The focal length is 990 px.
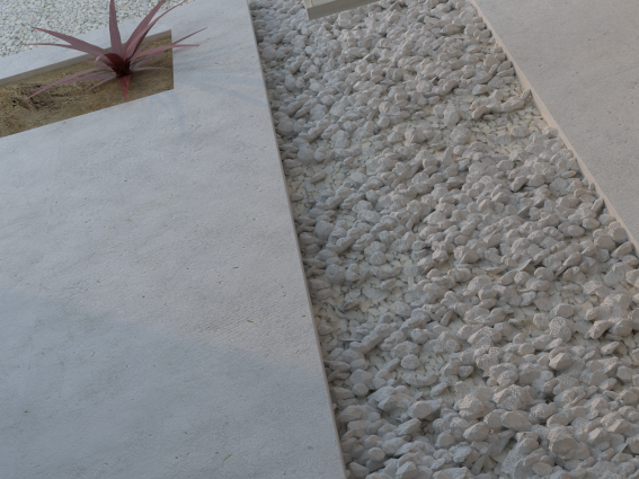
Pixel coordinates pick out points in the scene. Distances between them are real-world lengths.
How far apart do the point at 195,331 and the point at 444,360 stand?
64cm

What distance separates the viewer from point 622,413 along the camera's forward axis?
2176 millimetres

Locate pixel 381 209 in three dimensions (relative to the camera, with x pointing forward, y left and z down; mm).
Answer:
(3028, -184, -89)

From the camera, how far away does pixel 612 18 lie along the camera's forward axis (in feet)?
11.6

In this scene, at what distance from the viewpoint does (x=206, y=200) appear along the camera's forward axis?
3.07 meters

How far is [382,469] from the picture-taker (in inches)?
85.3

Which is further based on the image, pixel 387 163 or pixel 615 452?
pixel 387 163

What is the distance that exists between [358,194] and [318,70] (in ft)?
3.01

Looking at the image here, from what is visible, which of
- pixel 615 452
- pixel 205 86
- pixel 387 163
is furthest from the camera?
pixel 205 86

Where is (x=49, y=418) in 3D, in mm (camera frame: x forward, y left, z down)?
(2421, 676, 447)

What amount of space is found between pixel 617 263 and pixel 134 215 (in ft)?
4.67

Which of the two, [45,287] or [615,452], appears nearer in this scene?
[615,452]

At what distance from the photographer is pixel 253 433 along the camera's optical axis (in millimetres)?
2241

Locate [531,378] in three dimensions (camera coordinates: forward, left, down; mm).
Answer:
(2318, -484, 320)

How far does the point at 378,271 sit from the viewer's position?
2.75 m

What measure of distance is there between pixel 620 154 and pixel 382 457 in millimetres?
1223

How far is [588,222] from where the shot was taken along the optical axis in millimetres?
2732

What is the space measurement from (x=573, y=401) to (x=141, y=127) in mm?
1928

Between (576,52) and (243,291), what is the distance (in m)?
1.48

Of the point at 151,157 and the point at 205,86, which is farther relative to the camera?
the point at 205,86

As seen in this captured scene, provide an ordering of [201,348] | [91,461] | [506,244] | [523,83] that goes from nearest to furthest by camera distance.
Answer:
[91,461] → [201,348] → [506,244] → [523,83]

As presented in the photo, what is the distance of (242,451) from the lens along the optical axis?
220cm

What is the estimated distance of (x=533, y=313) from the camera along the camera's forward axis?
99.6 inches
